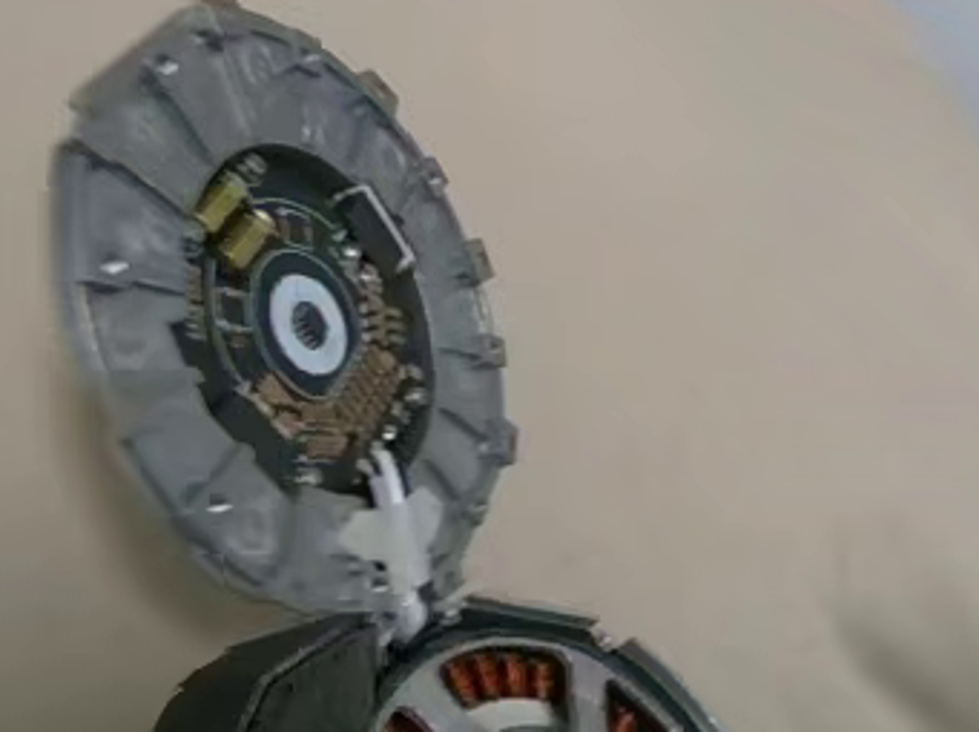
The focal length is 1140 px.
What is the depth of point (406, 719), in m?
0.162
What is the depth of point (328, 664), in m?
0.094
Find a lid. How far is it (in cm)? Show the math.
Position in the image: (268, 271)
Edge pixels: (146, 38), (423, 593)
Size in pixels = √((423 - 146)² + (593 - 38)²) = 620 px
True size ≈ 8.2 cm
Depth = focal length · true size / size in pixels = 1140 · 8.2 / 620 = 15.1 cm
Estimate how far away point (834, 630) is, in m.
0.299
